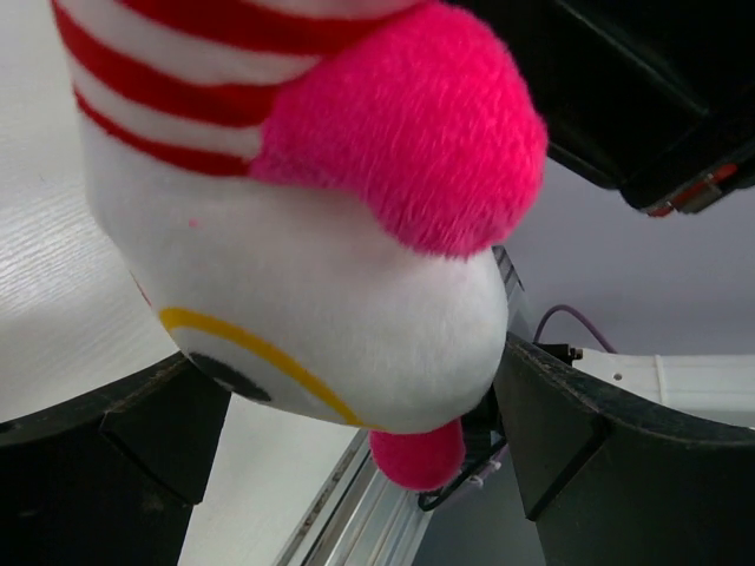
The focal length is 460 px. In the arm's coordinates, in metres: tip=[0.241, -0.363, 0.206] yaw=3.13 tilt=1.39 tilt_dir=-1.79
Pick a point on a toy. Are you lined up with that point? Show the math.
Toy: at (310, 168)
Where the gripper would land if lowered vertically: (123, 407)
Offset right in the picture ≈ -0.071 m, after correcting for the viewing angle (in raw pixels, the point is right of the landing spot)
Offset up in the picture ≈ -0.005 m, after correcting for the viewing angle (in raw pixels, the point is above the landing spot)
Picture right, in the arm's axes = (cos(yaw), sin(yaw)) = (cos(3.13), sin(3.13)) = (-1.000, 0.012)
Picture up, in the arm's axes = (-sin(yaw), cos(yaw)) = (-0.012, -1.000)
Move = offset right × picture right + offset up × picture up = -0.071 × (-1.000, 0.012) + (-0.005) × (-0.012, -1.000) = (0.071, 0.004) m
Goal = tip + move = (0.241, -0.363) + (0.071, 0.004) = (0.312, -0.359) m
Distance to move = √(0.071² + 0.004²) = 0.071 m
Lined up (within 0.02 m)? 0.071 ≥ 0.02, so no
